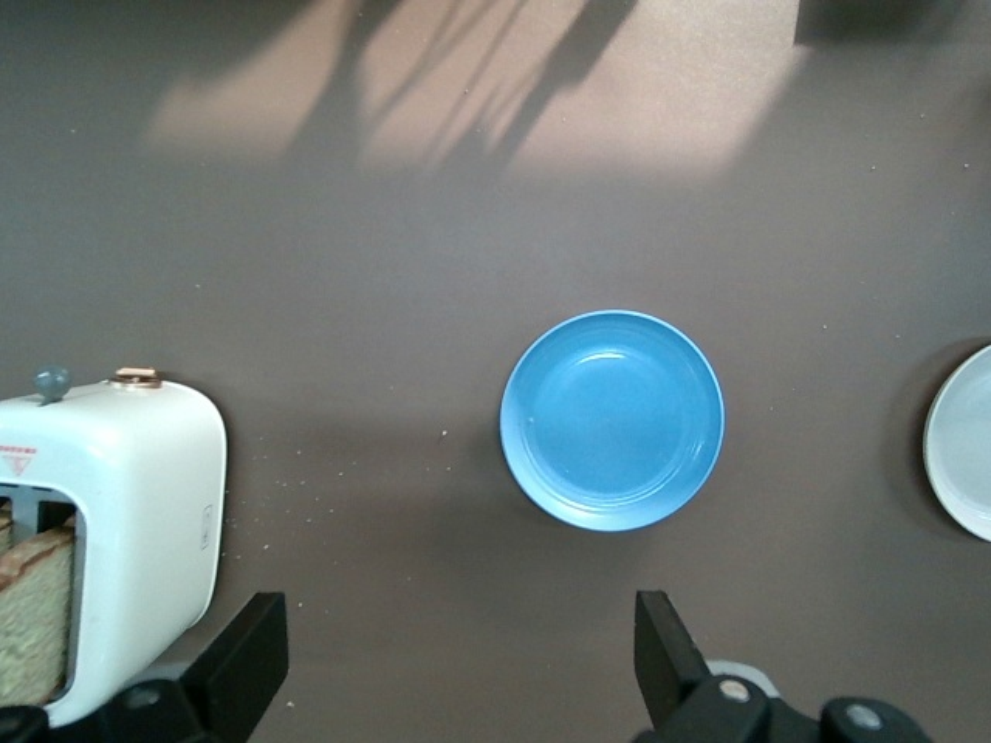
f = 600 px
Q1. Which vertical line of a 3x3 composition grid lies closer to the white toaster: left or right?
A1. left

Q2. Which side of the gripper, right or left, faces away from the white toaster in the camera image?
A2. right

